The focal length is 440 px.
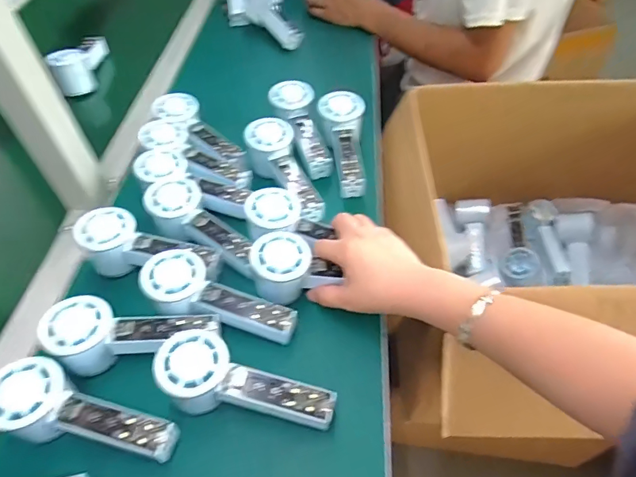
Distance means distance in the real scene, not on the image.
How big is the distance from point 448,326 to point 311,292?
0.14 meters

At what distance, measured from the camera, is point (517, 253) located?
74.4 centimetres

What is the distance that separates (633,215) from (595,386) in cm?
55.9

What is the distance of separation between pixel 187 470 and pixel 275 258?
199mm

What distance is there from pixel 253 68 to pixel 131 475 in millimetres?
662

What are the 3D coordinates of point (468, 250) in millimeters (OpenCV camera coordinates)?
(254, 21, 749)

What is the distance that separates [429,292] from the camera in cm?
40.0

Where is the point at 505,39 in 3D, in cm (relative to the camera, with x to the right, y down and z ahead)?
(29.5, -31.4, 69.8)

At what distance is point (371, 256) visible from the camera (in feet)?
1.39

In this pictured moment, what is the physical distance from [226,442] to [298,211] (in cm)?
23.6

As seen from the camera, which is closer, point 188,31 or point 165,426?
point 165,426

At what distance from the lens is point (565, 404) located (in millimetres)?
347

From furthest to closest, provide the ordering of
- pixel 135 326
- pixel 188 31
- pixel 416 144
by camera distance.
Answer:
pixel 188 31 → pixel 416 144 → pixel 135 326

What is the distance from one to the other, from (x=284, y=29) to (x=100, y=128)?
383 mm

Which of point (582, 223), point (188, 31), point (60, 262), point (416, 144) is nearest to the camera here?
point (60, 262)

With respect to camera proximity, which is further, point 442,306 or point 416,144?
point 416,144

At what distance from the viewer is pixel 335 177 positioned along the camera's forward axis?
1.859 feet

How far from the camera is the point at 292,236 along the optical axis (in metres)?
0.45

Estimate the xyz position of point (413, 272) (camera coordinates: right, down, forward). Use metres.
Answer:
(0.089, 0.032, 0.409)

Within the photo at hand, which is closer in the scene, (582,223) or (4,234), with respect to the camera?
(582,223)

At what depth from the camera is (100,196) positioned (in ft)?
1.84

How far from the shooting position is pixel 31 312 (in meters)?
0.48

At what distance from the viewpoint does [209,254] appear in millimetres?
479
